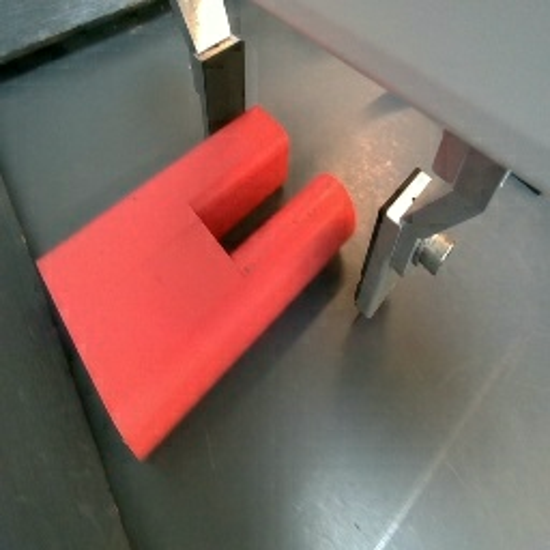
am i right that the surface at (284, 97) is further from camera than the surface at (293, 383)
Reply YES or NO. YES.
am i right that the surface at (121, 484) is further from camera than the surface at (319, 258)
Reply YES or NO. NO.
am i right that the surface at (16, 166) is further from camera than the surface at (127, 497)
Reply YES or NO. YES.
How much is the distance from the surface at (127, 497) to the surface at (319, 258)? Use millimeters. 86
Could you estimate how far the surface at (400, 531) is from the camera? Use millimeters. 102
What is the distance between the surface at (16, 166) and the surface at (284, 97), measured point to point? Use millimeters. 140
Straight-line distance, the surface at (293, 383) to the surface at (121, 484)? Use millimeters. 61
